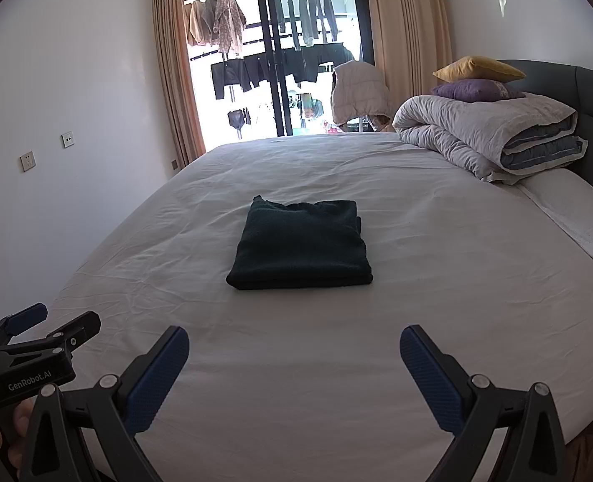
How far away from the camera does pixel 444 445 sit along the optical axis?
0.618 feet

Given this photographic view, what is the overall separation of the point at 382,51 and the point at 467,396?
2.867 metres

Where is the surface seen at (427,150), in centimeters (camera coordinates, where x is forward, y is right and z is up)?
(126.1, 74.0, 51.7)

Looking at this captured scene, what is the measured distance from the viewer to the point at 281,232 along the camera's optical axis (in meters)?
0.488

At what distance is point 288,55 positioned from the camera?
2.604 metres

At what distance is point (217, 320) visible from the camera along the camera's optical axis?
391 millimetres

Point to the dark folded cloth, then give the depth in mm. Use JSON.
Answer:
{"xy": [299, 246], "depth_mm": 462}

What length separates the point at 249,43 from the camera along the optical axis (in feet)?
8.883

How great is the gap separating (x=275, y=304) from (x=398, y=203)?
0.485m

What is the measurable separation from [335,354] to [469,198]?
0.718 m

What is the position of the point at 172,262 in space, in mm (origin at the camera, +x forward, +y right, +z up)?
(542, -284, -47)

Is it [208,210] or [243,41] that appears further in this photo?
[243,41]

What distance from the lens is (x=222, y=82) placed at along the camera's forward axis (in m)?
3.295

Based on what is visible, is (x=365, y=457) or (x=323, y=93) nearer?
(x=365, y=457)

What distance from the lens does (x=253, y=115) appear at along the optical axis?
141.62 inches

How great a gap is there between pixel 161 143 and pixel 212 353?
2456 mm

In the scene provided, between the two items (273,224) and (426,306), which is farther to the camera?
(273,224)

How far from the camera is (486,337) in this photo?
0.302 metres

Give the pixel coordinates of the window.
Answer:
[276, 58]
